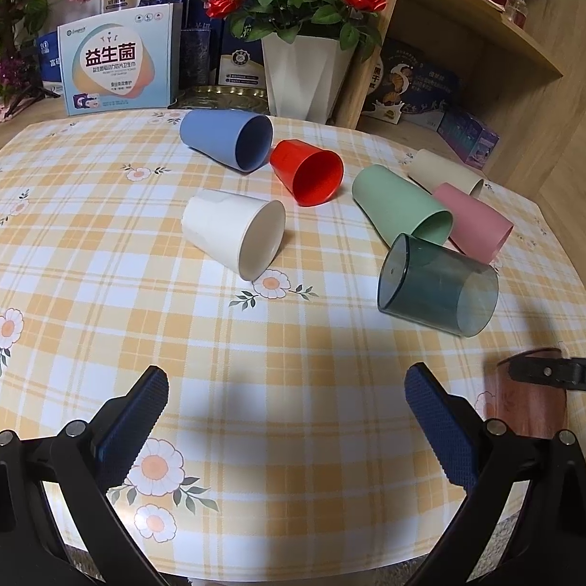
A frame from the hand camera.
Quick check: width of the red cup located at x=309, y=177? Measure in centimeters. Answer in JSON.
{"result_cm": 8.3}
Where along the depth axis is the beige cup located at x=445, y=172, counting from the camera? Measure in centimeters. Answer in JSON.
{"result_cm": 34.2}
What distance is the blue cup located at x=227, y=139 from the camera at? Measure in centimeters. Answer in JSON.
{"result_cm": 28.5}
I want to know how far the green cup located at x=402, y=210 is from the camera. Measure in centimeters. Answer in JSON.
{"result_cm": 25.0}
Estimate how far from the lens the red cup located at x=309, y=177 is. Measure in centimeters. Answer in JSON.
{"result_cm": 32.0}
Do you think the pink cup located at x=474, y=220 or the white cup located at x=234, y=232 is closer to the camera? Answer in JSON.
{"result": "white cup"}
